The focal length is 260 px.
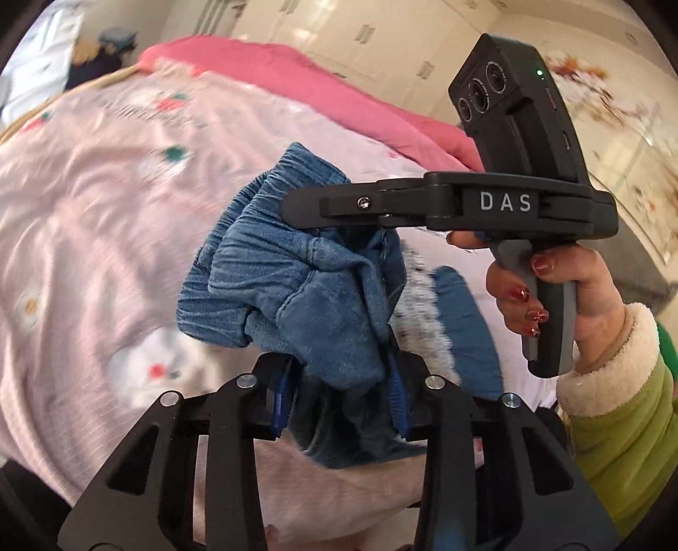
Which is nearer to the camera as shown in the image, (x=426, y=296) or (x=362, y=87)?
(x=426, y=296)

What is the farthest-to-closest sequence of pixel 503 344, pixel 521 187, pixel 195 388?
pixel 503 344, pixel 195 388, pixel 521 187

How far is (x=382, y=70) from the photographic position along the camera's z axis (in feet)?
7.00

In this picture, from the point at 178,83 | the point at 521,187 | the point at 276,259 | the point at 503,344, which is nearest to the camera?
the point at 521,187

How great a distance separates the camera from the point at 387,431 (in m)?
0.11

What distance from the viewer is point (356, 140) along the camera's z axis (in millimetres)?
616

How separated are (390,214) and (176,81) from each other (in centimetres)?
74.4

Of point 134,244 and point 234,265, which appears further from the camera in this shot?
point 134,244

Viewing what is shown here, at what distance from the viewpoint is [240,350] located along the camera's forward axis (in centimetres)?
16.0

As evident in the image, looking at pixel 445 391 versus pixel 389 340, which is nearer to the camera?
pixel 445 391

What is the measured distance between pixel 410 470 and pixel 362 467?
0.167 feet

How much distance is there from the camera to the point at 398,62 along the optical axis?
2.07 meters

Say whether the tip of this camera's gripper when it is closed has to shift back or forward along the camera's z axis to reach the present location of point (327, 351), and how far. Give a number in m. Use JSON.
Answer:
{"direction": "back", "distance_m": 0.033}

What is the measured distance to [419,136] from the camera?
76.7cm

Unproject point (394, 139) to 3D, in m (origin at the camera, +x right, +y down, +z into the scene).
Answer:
(0.177, -0.413, 0.736)

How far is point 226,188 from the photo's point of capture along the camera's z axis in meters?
0.27

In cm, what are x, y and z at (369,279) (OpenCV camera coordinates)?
(1.3, 0.4, 10.5)

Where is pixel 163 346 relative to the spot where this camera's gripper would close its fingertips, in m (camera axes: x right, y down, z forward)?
(-0.110, 0.013, 0.002)

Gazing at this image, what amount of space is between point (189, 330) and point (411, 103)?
318.1cm

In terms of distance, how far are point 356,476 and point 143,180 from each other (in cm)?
33.5

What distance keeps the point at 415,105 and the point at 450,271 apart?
2966 millimetres

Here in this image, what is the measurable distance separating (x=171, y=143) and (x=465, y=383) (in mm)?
445

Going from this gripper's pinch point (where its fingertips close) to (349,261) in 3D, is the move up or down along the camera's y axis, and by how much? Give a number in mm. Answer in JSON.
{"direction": "up", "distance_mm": 38}

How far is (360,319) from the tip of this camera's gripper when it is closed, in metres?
0.03

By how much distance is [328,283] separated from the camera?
0.10m

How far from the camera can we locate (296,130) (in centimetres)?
49.6

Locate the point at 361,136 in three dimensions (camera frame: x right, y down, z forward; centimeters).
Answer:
(6.4, -37.1, 65.6)
